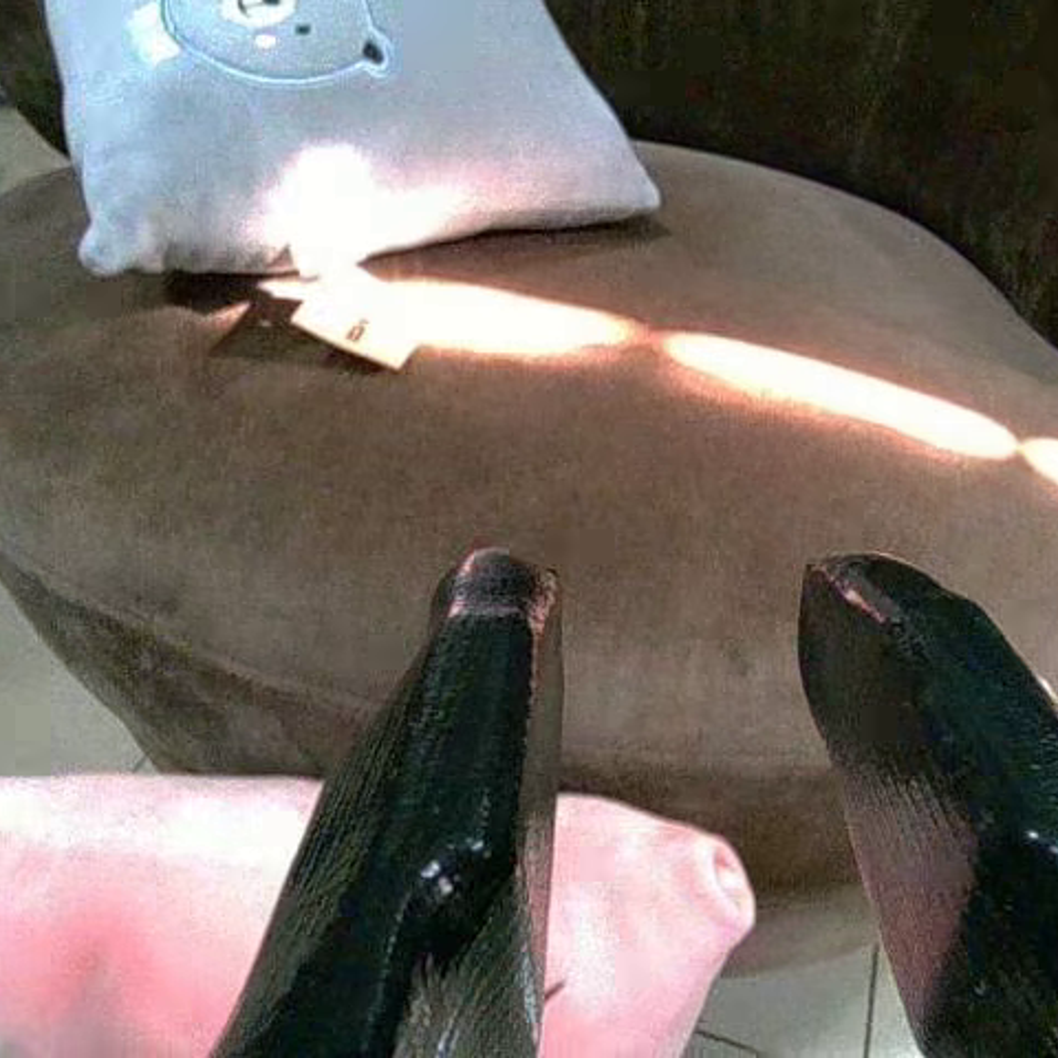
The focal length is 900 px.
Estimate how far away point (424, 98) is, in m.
0.386
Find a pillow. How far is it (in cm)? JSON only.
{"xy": [250, 133], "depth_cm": 35.4}
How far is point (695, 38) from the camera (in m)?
0.632
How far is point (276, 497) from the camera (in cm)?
35.4
